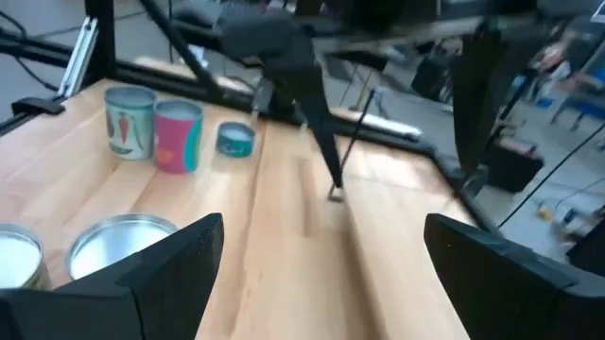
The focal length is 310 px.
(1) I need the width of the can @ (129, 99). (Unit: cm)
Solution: 5.8 cm.
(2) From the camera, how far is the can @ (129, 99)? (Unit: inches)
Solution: 15.6 in.
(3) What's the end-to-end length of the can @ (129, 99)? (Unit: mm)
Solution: 100 mm.
